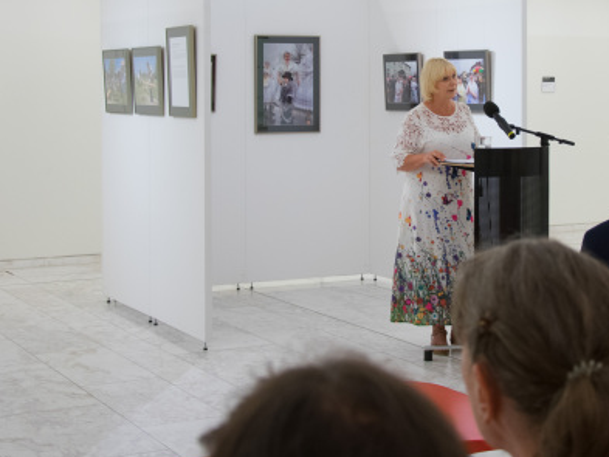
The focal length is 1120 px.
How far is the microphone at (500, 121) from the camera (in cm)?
661.3
